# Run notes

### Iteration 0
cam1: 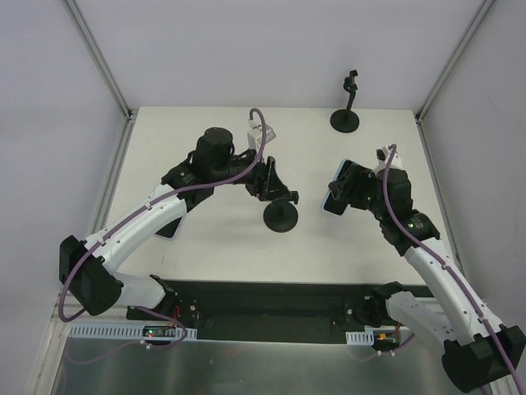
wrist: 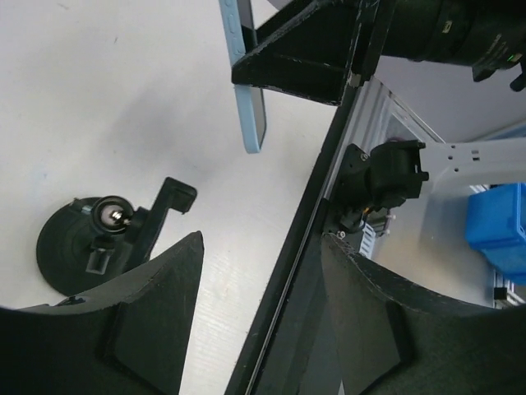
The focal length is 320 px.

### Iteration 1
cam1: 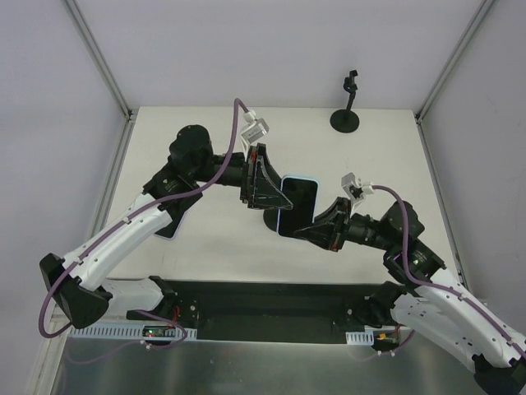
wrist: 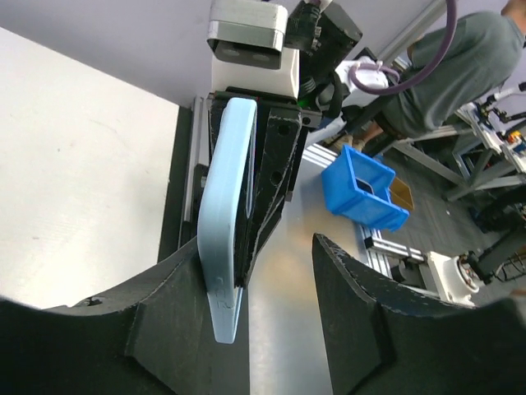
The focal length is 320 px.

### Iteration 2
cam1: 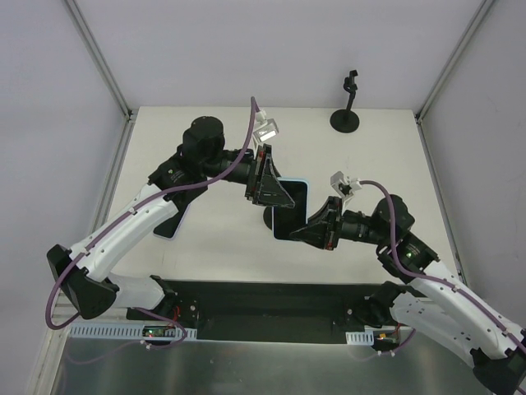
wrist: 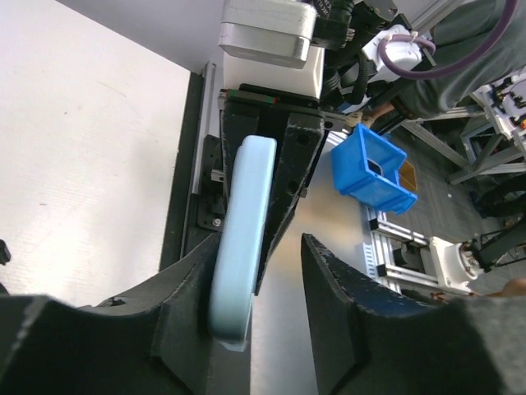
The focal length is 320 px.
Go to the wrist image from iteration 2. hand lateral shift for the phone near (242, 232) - Left by 6 mm
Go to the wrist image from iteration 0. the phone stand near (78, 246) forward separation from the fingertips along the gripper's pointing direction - 93 mm
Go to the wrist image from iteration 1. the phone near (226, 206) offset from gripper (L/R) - Left by 11 mm
